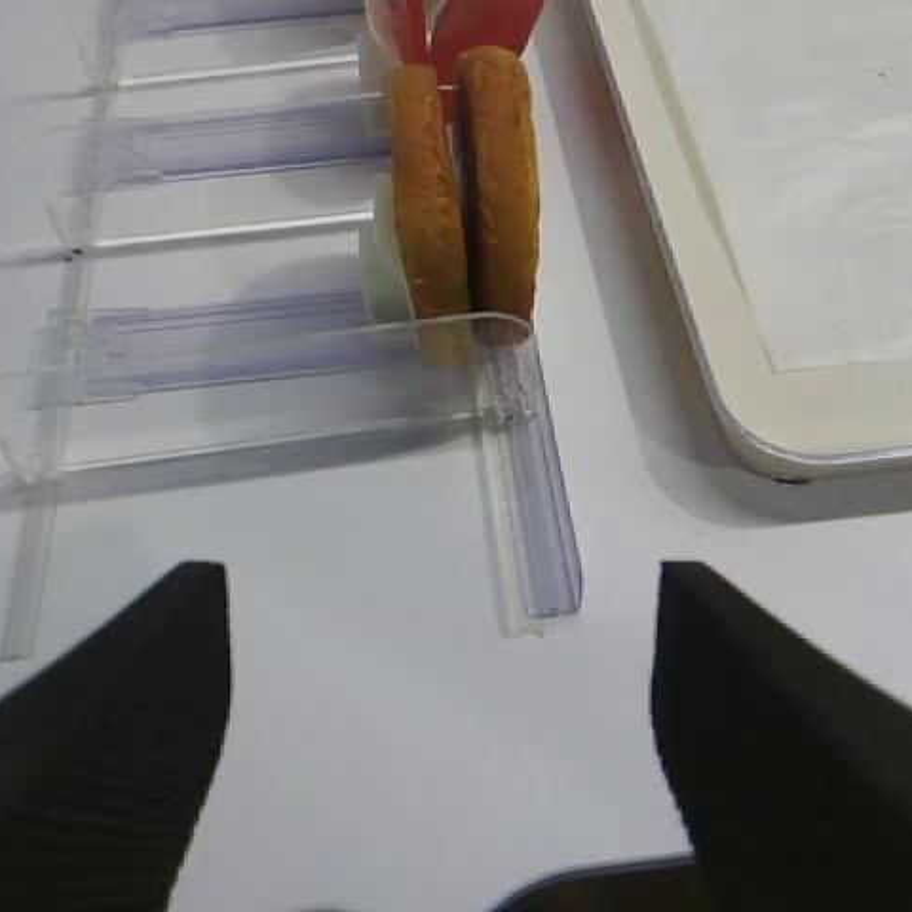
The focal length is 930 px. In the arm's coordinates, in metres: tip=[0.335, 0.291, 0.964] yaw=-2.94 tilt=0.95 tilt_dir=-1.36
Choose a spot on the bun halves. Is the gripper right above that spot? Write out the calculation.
Bun halves: pixel (504, 187)
Where the gripper would land: (454, 840)
Error right in the image: about 0.018 m
Error up in the image: about 0.155 m
Image right, in the arm's axes = (cos(yaw), sin(yaw)) = (cos(-2.94), sin(-2.94)) = (-0.980, -0.200)
Image up, in the arm's axes = (-sin(yaw), cos(yaw)) = (0.200, -0.980)
Move = error right * image right + error up * image up = 0.018 * (-0.980, -0.200) + 0.155 * (0.200, -0.980) = (0.013, -0.155) m
Goal = tip + move = (0.335, 0.291) + (0.013, -0.155) = (0.348, 0.136) m
Distance to move = sqrt(0.013^2 + (-0.155)^2) = 0.156 m
Lined up (within 0.02 m)? 0.156 >= 0.02, so no
